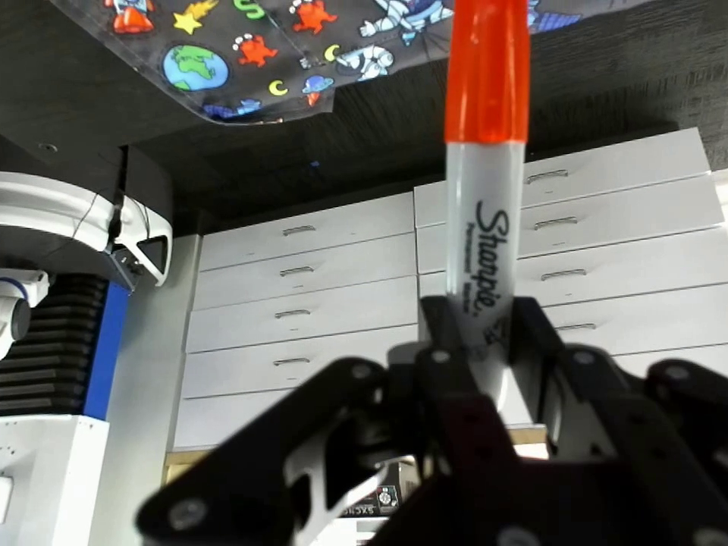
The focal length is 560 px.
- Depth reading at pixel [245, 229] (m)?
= 2.20
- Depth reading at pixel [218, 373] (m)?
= 1.97
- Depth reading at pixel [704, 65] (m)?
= 1.43
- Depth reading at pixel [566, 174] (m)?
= 1.68
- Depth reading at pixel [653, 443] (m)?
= 0.09
